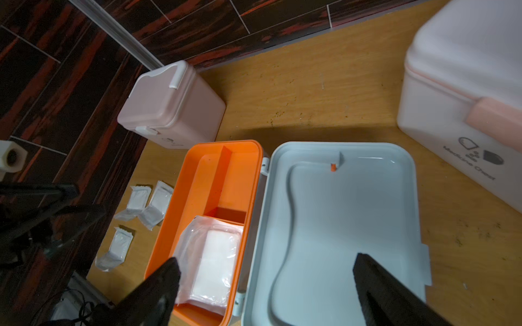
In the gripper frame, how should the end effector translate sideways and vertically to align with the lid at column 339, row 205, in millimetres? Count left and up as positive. (-88, -53)
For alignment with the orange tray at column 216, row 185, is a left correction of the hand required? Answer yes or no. yes
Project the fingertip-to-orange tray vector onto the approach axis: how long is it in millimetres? 173
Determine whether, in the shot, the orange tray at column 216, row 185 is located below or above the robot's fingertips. above
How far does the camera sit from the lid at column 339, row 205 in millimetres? 217
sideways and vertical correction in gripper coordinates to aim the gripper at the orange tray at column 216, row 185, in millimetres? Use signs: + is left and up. (75, -68)
